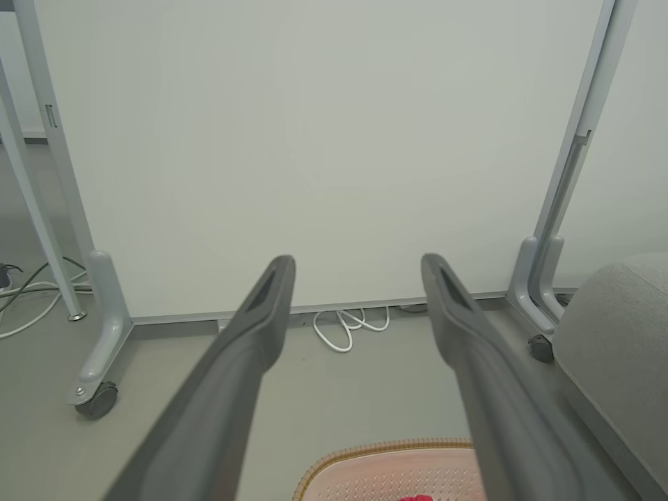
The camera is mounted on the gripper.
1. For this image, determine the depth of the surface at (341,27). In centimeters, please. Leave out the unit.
55.1
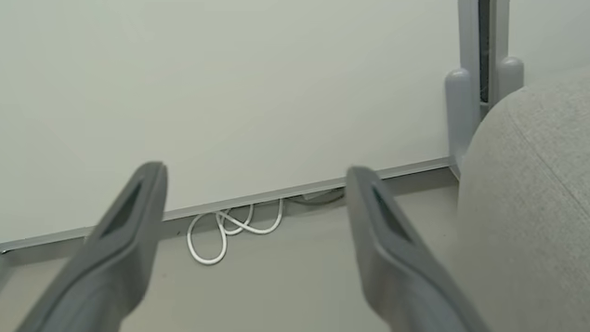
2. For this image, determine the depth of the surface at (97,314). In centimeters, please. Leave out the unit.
7.0
